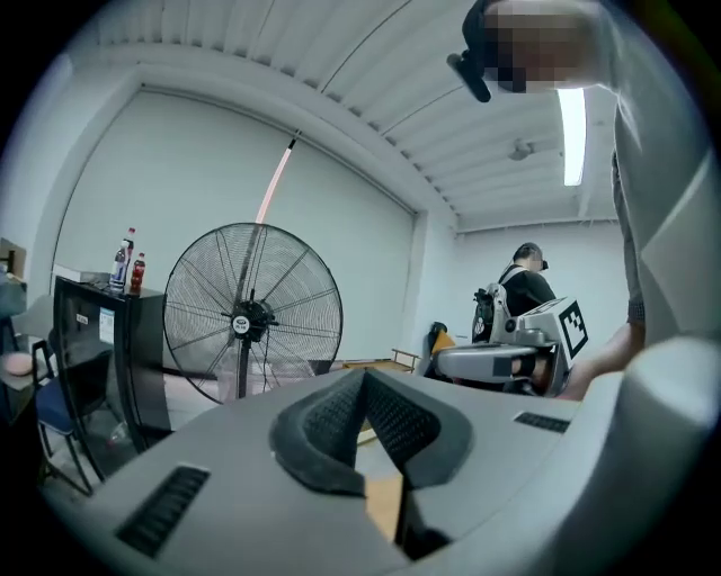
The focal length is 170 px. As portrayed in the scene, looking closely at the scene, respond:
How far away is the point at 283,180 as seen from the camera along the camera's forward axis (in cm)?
116.6

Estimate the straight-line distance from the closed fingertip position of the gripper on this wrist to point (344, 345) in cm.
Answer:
149.6

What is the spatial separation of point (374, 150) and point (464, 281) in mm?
2160

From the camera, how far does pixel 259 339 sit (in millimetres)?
618

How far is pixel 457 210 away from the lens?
2272 mm

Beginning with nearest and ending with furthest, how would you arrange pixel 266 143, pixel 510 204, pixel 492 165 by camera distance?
pixel 266 143 → pixel 492 165 → pixel 510 204

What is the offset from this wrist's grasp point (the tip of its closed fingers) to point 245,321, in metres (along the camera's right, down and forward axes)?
(-0.431, 0.077, 0.432)

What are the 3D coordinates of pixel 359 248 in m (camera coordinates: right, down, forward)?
(-0.011, -0.364, 1.615)

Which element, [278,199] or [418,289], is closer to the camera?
[278,199]

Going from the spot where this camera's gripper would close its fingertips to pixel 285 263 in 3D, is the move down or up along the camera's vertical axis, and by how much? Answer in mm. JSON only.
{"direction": "up", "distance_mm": 140}

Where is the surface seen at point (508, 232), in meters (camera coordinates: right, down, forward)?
(2.187, -0.791, 1.983)

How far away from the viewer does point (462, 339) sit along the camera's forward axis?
2.166 metres

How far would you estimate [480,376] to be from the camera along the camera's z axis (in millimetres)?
158

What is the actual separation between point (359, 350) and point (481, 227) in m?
2.435

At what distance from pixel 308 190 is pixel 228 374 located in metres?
1.402

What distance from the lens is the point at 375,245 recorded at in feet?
5.671

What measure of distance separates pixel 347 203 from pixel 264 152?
855mm

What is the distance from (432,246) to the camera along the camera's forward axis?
6.715 feet

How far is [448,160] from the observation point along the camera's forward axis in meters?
1.457

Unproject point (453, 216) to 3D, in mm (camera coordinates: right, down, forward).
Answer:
(1432, -1073, 2335)

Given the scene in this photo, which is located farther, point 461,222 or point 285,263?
point 461,222

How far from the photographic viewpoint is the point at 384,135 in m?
1.356

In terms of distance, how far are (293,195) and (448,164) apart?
1657mm

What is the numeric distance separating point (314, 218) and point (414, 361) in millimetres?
1575

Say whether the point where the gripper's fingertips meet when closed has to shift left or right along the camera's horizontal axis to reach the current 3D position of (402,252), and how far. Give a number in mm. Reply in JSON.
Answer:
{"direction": "right", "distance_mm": 492}

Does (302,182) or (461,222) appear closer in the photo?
(302,182)

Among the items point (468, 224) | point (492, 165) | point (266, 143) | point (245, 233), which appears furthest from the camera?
point (468, 224)
